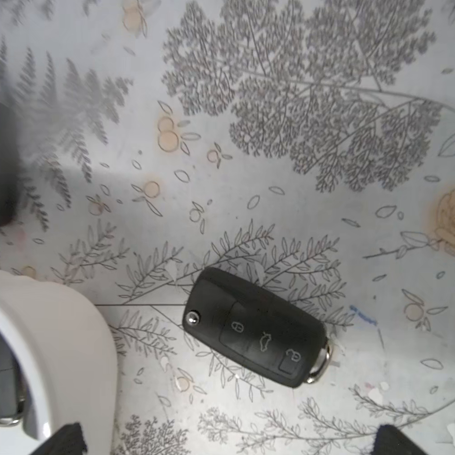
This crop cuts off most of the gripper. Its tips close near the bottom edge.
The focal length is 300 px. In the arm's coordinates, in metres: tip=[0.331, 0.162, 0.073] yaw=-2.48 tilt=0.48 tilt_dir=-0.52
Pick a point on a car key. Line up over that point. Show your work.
Car key: pixel (272, 337)
Spot straight below the gripper: (251, 374)
Offset right in the picture ≈ 0.011 m
Offset up in the picture ≈ 0.022 m
Picture right, in the arm's axes = (cos(yaw), sin(yaw)) = (cos(-2.48), sin(-2.48)) = (-0.789, -0.614)
Picture up, in the arm's axes = (-sin(yaw), cos(yaw)) = (0.614, -0.789)
Move = offset right * picture right + offset up * picture up = 0.011 * (-0.789, -0.614) + 0.022 * (0.614, -0.789) = (0.005, -0.024) m
Goal = tip + move = (0.331, 0.162) + (0.005, -0.024) = (0.336, 0.138) m
Length of the move = sqrt(0.005^2 + (-0.024)^2) = 0.025 m
Lined up before moving (within 0.02 m)? 0.025 >= 0.02, so no
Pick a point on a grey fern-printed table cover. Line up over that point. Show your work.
Grey fern-printed table cover: pixel (407, 159)
Spot straight below the gripper: (251, 374)
Offset right in the picture ≈ 0.069 m
Offset up in the picture ≈ 0.096 m
Picture right, in the arm's axes = (cos(yaw), sin(yaw)) = (cos(-2.48), sin(-2.48)) = (-0.789, -0.614)
Picture up, in the arm's axes = (-sin(yaw), cos(yaw)) = (0.614, -0.789)
Move = offset right * picture right + offset up * picture up = 0.069 * (-0.789, -0.614) + 0.096 * (0.614, -0.789) = (0.005, -0.118) m
Goal = tip + move = (0.331, 0.162) + (0.005, -0.118) = (0.336, 0.044) m
Length of the move = sqrt(0.005^2 + (-0.118)^2) = 0.118 m
Lined up before moving (within 0.02 m)? 0.118 >= 0.02, so no
